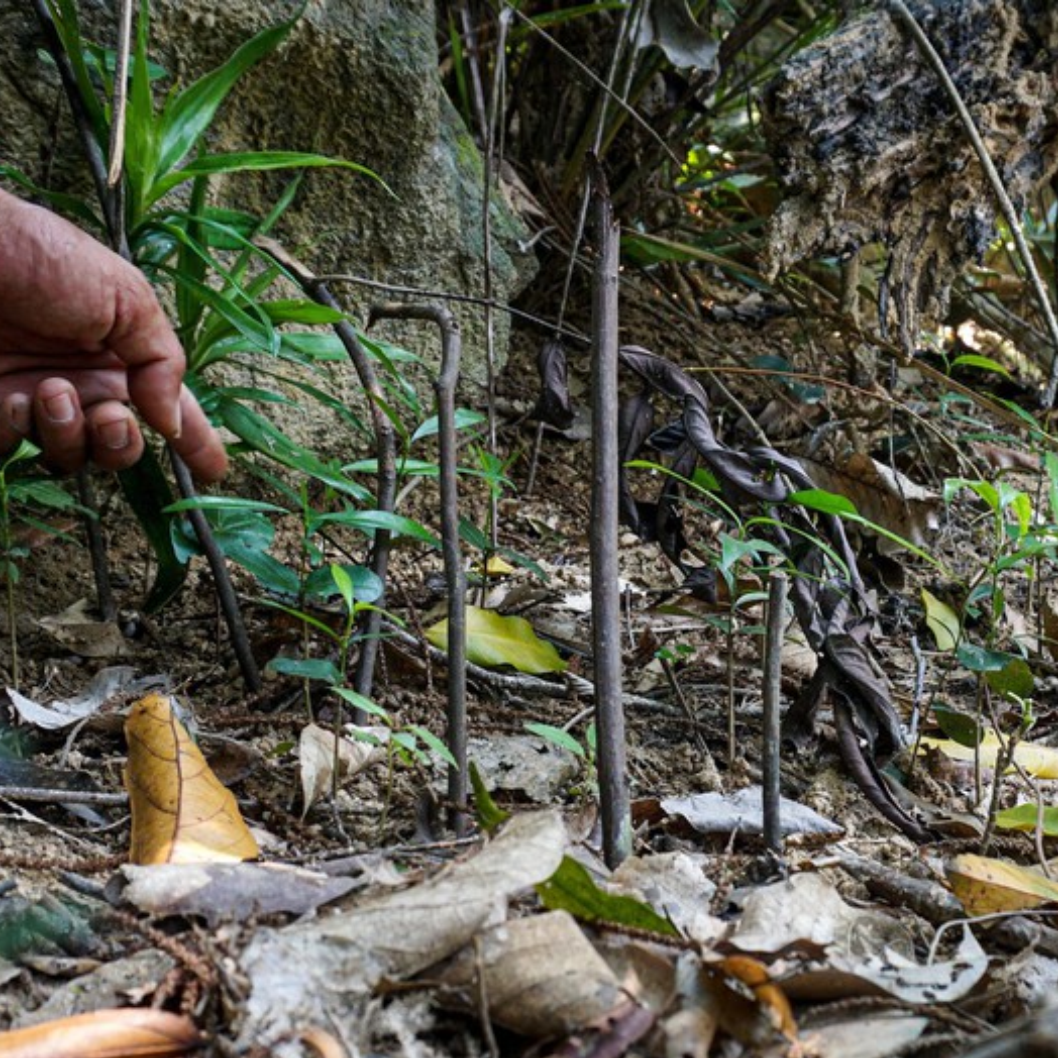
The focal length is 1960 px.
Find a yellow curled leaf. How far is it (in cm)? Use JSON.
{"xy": [1032, 893], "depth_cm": 69.5}
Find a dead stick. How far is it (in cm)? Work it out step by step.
Pixel: (608, 536)
Edges: (596, 160), (614, 863)
Size in the image = sqrt((614 - 596)**2 + (863 - 160)**2) = 703 px
True size ~ 24.0 cm
Distance from the camera = focal length * true size / size in the image = 1960 * 24.0 / 703 = 66.9 cm
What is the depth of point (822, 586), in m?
0.821
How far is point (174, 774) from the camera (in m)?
0.726
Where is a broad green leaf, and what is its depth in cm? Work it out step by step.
Pixel: (247, 166)
Edges: (154, 180), (378, 176)
Size in the image = sqrt((378 - 154)**2 + (180 - 176)**2) = 224 px
True size ~ 10.2 cm
Distance from the camera = focal length * true size / size in the image = 1960 * 10.2 / 224 = 89.2 cm
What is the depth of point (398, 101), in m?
1.112
